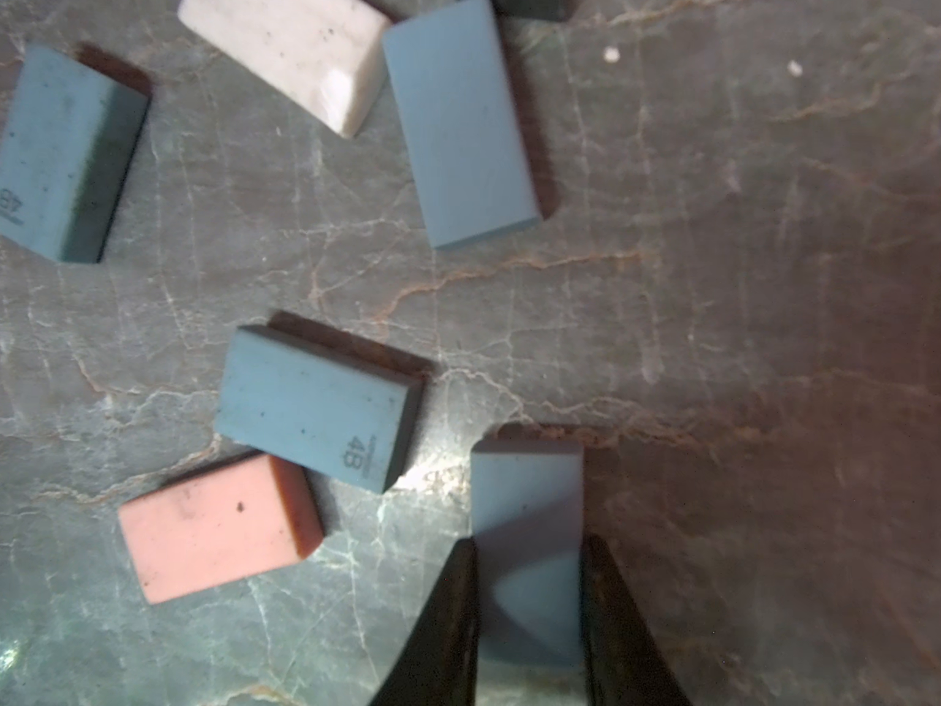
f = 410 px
Set the gripper width for the salmon eraser seen at <226, 526>: how wide is it? 2.5cm.
How big is the salmon eraser seen at <226, 526> along its longest side? 4.7cm.
What depth does the camera see the blue-grey eraser seen at <442, 51> at? 8.7cm.
How wide do my fingers need to spread to hold the blue-grey eraser seen at <442, 51>? 2.4cm.
